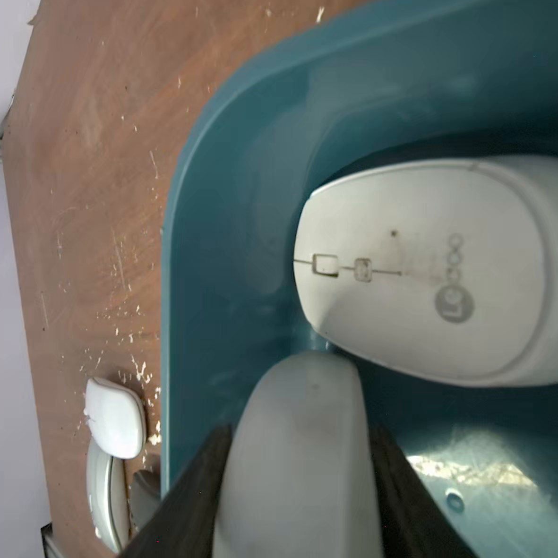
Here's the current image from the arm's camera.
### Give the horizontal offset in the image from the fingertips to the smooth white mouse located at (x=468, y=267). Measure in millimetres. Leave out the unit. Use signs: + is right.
40

